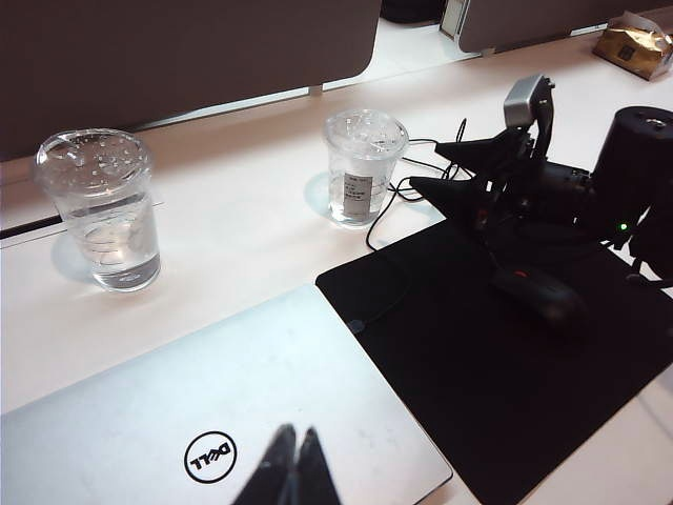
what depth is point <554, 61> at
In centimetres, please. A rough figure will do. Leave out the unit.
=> 99
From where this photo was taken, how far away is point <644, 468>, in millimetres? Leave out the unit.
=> 433
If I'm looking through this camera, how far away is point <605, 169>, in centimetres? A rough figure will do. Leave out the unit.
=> 41
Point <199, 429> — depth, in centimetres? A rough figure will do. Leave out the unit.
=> 40
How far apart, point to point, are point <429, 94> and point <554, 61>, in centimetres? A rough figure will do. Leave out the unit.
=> 34
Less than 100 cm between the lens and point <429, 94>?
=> Yes.
